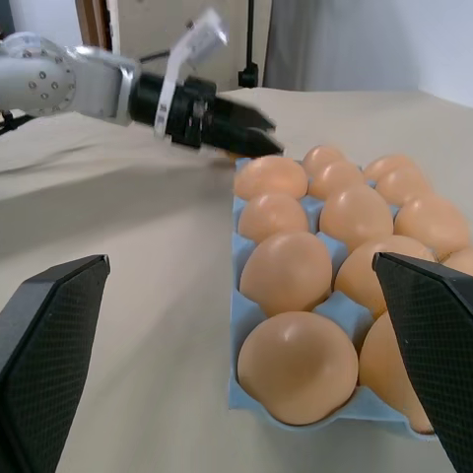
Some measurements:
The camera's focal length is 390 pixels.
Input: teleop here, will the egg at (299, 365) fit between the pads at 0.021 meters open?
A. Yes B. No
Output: B
